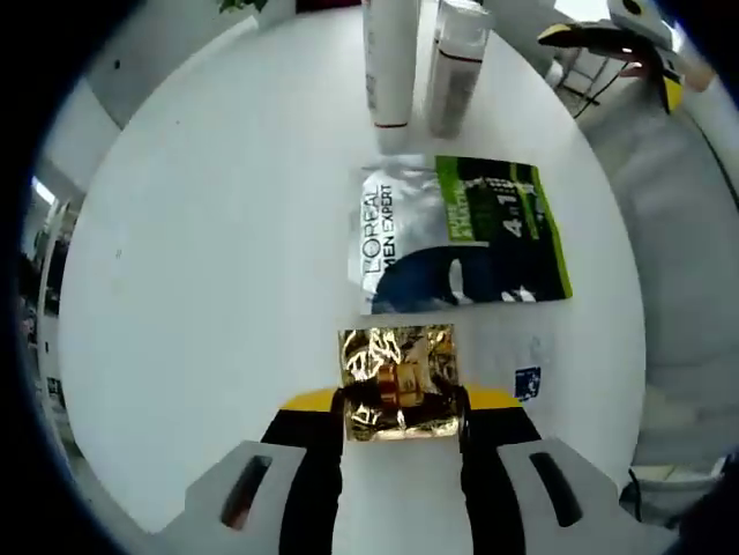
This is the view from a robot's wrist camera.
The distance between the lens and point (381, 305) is 14.2 cm.
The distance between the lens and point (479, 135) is 18.3 cm.
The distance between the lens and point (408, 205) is 15.7 cm.
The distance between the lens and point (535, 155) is 18.1 cm.
